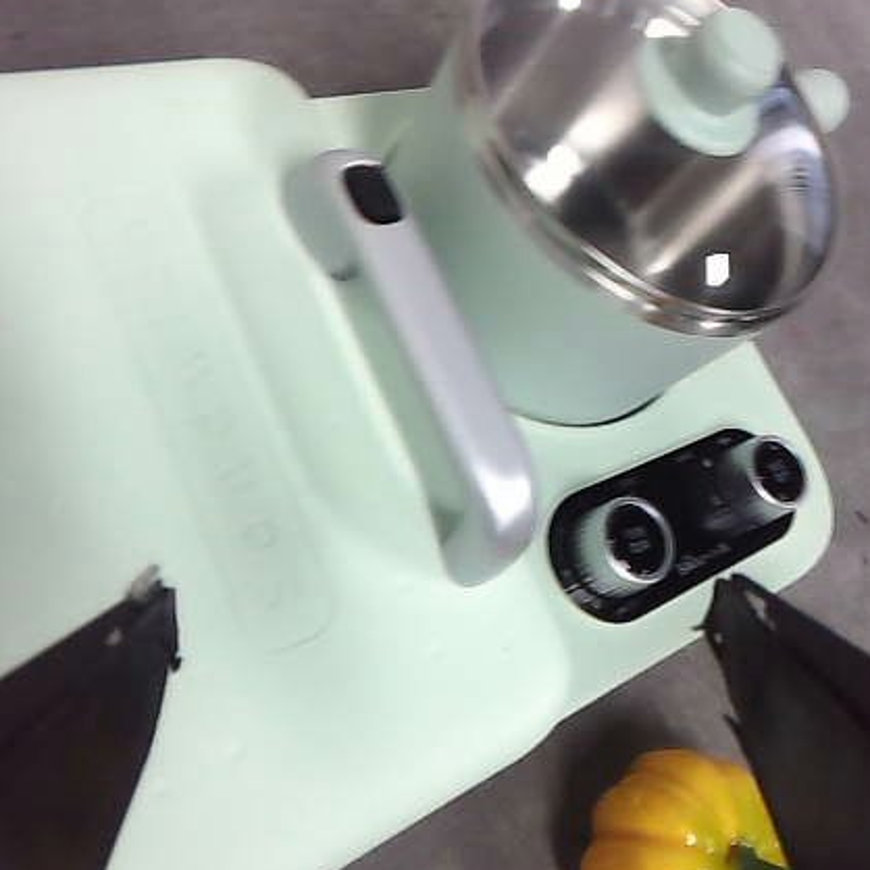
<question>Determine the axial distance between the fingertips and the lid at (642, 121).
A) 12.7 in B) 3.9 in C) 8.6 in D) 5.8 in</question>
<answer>C) 8.6 in</answer>
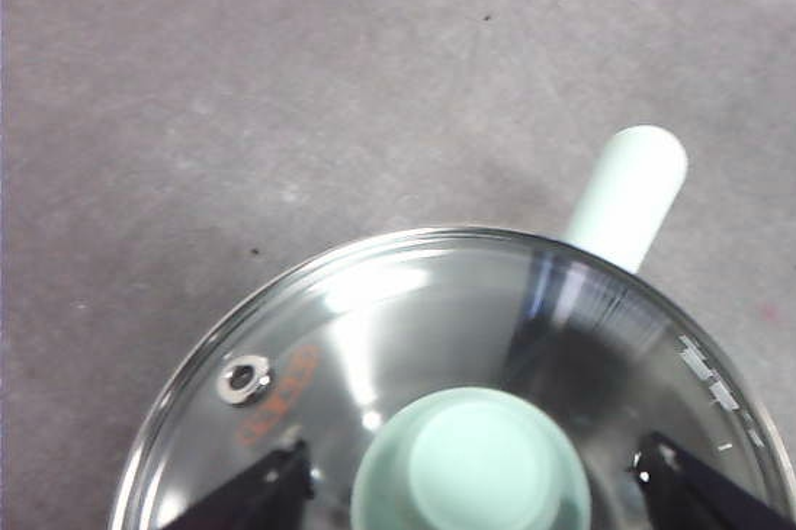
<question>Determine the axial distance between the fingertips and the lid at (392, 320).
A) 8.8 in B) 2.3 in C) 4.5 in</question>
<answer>B) 2.3 in</answer>
